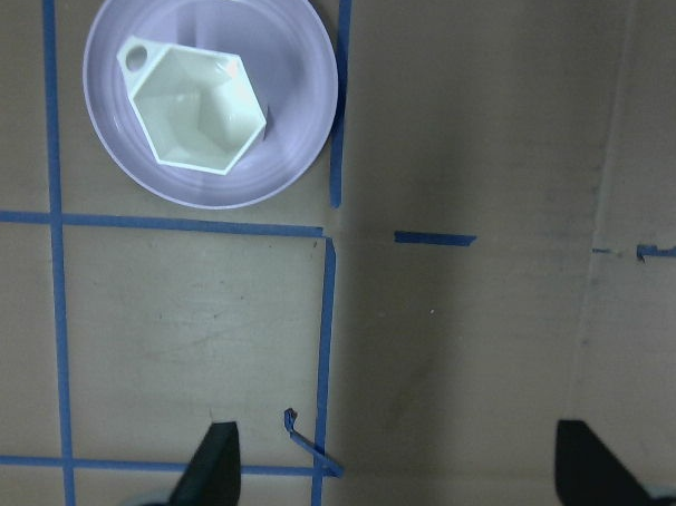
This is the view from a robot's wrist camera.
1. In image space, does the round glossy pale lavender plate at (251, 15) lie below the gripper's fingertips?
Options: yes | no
no
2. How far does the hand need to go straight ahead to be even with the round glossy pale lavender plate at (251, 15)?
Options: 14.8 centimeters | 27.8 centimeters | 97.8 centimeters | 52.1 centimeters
27.8 centimeters
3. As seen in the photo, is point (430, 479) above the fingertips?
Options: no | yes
no
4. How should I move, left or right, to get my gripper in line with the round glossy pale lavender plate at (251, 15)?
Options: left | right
left
